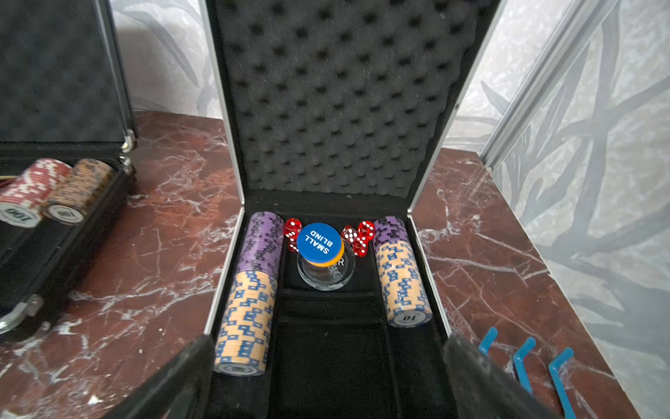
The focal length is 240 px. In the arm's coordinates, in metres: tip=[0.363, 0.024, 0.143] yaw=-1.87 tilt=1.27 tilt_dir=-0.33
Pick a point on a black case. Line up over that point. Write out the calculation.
Black case: at (66, 114)
Where the gripper would land: (313, 407)
Error right in the image ≈ -0.337 m
Error up in the image ≈ 0.263 m
Image right, in the arm's axes = (cos(yaw), sin(yaw)) = (cos(-1.87), sin(-1.87)) = (-0.295, -0.956)
Image up, in the arm's axes = (-sin(yaw), cos(yaw)) = (0.956, -0.295)
Move = error right × image right + error up × image up = -0.337 × (-0.295, -0.956) + 0.263 × (0.956, -0.295) = (0.351, 0.245) m
Goal = tip + move = (0.363, 0.024) + (0.351, 0.245) = (0.714, 0.269) m
Distance to move = √(0.351² + 0.245²) = 0.428 m
Lined up to begin with (within 0.02 m)? 0.428 ≥ 0.02, so no
